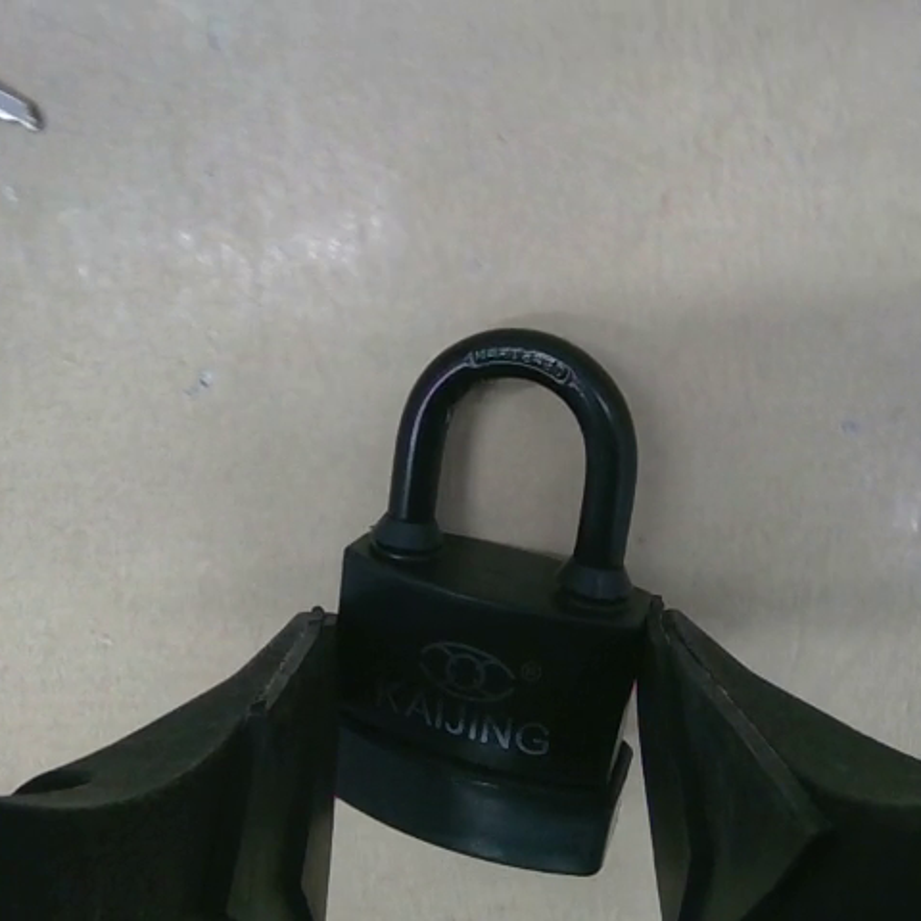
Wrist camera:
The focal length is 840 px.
Question: How broad is the padlock in cm? Reply in plain English.
Answer: To grasp the padlock, the gripper must open about 5.0 centimeters.

Question: What's the camera depth reading for the black shackle in cm? Reply in plain English.
Answer: The depth at the black shackle is 13.6 centimeters.

Question: Camera distance of the padlock in cm? Reply in plain English.
Answer: The estimated depth of the padlock from the camera is 13.1 centimeters.

Question: What's the end-to-end length of the padlock in cm? Reply in plain English.
Answer: In the real world, the longest dimension of the padlock is about 8.5 centimeters.

